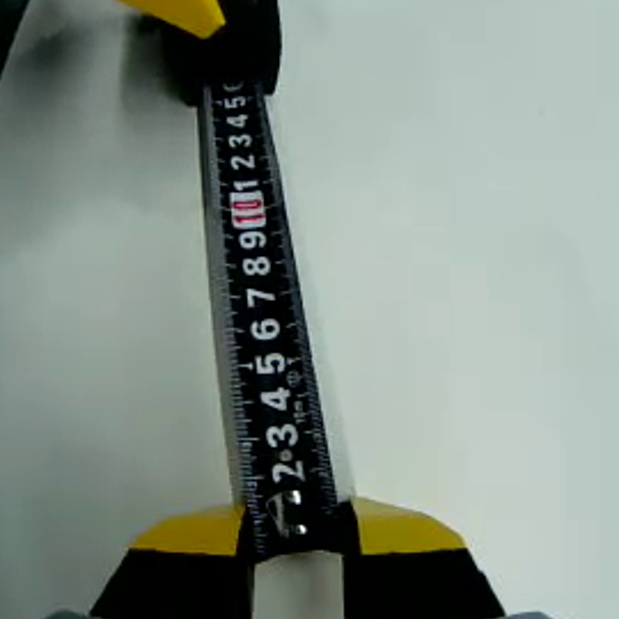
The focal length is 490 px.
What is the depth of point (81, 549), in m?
0.122
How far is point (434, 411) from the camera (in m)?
0.134
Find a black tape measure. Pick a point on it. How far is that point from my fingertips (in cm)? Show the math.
Where the fingertips would meet: at (298, 501), depth ~ 12.5 cm
Black tape measure: at (273, 402), depth ~ 12.6 cm
Ahead = object depth - fingertip depth = 12.6 - 12.5 = 0.1 cm
Right of the fingertips ~ -0.7 cm
Down from the fingertips ~ -2.9 cm
Distance = sqrt(ahead**2 + right**2 + down**2) = sqrt(0.1**2 + (-0.7)**2 + (-2.9)**2) = 3.0 cm
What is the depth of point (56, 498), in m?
0.128
